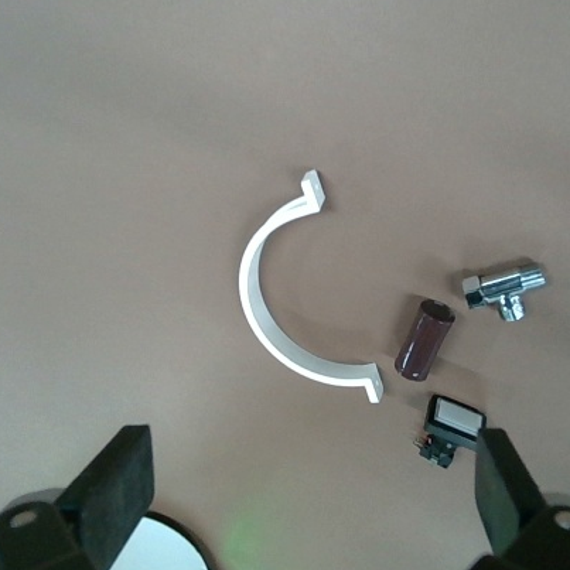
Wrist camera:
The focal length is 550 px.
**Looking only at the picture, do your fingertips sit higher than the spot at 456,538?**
yes

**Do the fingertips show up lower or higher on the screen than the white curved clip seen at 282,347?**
lower

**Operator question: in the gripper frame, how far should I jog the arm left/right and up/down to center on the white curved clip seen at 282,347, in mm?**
47 mm to the left; 47 mm down

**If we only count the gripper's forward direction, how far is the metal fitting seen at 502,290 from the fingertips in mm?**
around 244 mm

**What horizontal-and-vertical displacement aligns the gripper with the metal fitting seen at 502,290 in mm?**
124 mm to the right; 11 mm up

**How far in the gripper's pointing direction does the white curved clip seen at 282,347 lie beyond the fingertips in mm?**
around 303 mm

